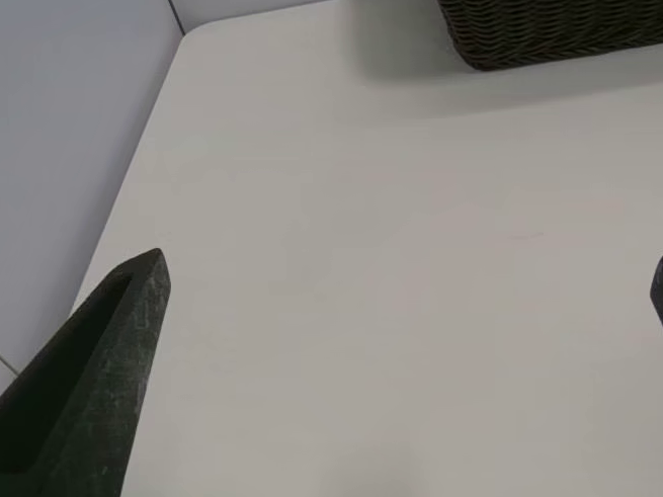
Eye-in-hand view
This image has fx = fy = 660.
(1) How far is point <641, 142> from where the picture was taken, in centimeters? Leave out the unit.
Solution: 38.6
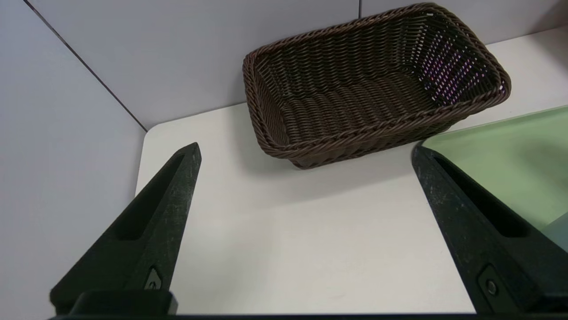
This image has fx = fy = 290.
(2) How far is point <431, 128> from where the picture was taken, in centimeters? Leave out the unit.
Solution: 36.7
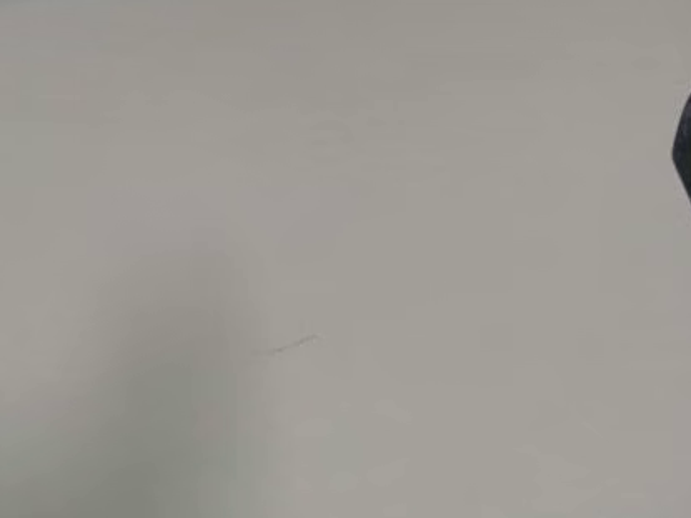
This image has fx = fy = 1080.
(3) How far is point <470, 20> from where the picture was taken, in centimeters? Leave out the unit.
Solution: 30.5
